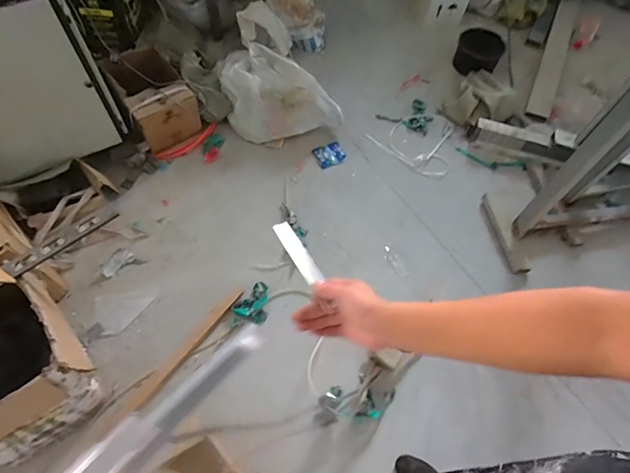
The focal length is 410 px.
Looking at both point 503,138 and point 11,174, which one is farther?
point 503,138

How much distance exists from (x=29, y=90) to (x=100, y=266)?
608 millimetres

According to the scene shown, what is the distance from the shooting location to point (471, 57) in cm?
210.4

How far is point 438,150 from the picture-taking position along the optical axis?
183.2 centimetres

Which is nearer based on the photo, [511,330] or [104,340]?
[511,330]

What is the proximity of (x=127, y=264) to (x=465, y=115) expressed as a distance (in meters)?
1.57

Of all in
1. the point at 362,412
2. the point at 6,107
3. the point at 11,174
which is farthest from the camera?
the point at 11,174

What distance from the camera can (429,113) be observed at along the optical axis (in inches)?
76.47

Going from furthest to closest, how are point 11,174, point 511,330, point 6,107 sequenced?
point 11,174, point 6,107, point 511,330

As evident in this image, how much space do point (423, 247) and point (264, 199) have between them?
657mm

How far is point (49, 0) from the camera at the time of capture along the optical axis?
3.686ft

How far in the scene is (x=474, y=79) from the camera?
1.95 m

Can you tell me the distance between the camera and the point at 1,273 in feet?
2.76

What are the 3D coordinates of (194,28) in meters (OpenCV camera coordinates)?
(-0.601, -1.034, 2.044)

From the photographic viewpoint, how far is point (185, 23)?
6.638 ft

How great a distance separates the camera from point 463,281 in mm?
1525

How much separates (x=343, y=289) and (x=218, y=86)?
150.9 cm

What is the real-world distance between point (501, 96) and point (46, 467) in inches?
87.15

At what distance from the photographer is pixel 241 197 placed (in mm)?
1686

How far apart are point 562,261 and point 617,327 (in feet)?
4.64

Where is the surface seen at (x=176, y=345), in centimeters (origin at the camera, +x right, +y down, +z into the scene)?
(-45.5, 35.6, 134.8)

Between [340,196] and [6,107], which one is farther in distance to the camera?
[340,196]

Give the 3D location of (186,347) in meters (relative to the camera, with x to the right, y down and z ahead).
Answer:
(-0.423, 0.364, 1.353)
